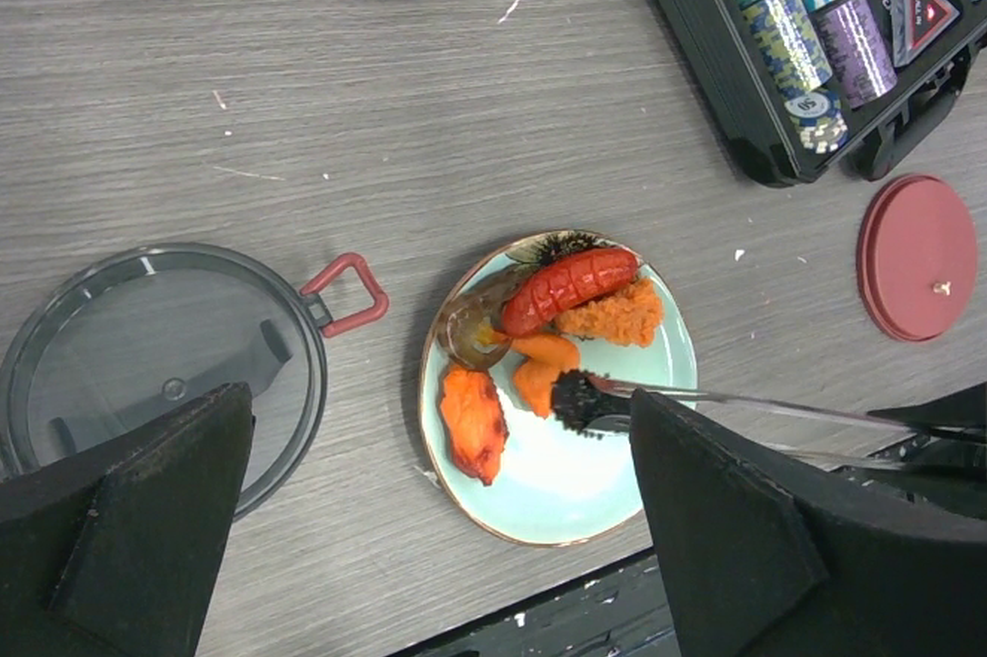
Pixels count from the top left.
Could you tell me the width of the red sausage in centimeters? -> approx. 3 centimeters
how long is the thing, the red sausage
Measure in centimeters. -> approx. 9 centimeters
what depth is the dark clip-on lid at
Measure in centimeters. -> approx. 34 centimeters
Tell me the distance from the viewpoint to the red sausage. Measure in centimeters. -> approx. 38 centimeters
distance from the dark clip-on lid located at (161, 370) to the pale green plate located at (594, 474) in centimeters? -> approx. 27 centimeters
